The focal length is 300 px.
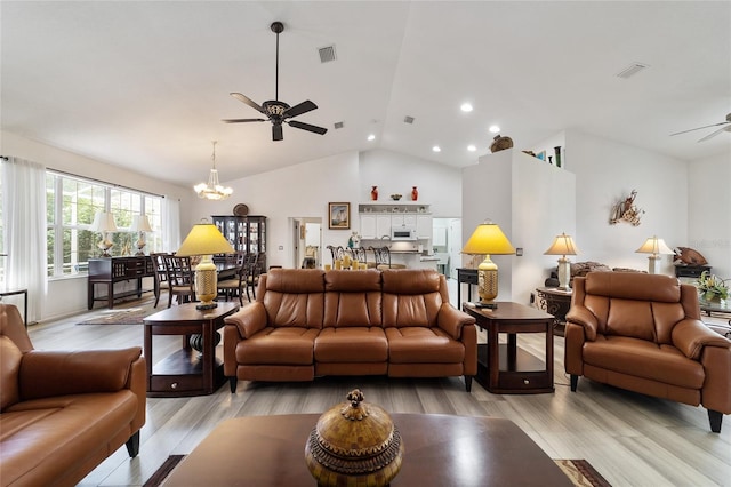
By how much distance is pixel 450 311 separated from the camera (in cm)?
283

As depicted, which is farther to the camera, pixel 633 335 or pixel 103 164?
pixel 103 164

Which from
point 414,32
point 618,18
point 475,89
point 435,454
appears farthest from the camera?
point 475,89

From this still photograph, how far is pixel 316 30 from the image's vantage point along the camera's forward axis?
3.57 metres

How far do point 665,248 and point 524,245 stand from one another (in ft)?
7.04

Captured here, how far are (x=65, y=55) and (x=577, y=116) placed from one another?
6.84 m

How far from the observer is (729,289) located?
348cm

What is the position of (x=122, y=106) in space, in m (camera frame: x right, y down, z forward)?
(-3.30, -1.86, 4.09)

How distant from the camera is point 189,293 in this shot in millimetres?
5082

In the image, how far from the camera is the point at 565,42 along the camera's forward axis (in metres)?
3.46

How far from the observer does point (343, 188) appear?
8469 mm

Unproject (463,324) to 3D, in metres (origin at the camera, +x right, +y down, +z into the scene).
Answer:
(0.83, 0.68, 2.54)

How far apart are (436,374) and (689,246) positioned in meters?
6.68

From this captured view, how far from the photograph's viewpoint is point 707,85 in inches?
149

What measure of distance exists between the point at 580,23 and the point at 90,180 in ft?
25.3

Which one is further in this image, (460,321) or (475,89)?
(475,89)

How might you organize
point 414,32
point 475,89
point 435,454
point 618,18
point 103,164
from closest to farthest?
point 435,454
point 618,18
point 414,32
point 475,89
point 103,164

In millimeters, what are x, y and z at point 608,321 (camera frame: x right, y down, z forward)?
(2163, 697, 2680)

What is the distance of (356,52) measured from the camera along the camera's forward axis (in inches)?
162

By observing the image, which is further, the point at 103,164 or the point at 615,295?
the point at 103,164

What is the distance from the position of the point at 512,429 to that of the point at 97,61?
484 centimetres

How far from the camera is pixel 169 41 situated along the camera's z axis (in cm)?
319

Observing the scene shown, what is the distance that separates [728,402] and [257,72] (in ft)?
17.9
